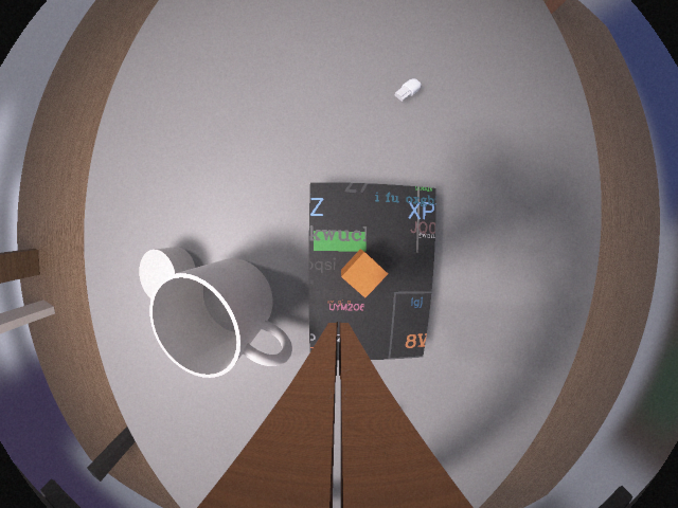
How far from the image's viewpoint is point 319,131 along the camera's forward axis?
230 millimetres

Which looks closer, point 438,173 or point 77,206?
point 438,173

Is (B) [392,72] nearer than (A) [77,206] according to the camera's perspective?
Yes

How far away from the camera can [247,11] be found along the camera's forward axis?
0.21 meters

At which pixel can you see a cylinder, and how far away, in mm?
(162, 266), 202 mm

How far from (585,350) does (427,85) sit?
2.54m

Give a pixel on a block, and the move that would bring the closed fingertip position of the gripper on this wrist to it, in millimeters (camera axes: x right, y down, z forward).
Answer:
(362,273), offset (19, -30, 56)

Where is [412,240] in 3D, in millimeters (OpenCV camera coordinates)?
(68, -12, 214)

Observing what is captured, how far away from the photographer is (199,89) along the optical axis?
221mm

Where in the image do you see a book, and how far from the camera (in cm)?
(392,245), 21.4 cm

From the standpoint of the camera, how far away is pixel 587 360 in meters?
1.22

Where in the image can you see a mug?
(207, 321)

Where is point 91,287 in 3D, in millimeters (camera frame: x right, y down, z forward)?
(-412, 56, 246)

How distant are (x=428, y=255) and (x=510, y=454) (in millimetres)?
509

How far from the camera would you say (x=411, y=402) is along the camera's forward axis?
0.861ft

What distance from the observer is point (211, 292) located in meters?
0.24

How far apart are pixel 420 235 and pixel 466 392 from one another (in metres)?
0.24

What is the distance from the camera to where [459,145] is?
0.23 metres

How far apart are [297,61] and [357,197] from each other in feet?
0.62

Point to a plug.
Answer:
(408, 89)

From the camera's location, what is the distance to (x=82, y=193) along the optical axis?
105.1 centimetres
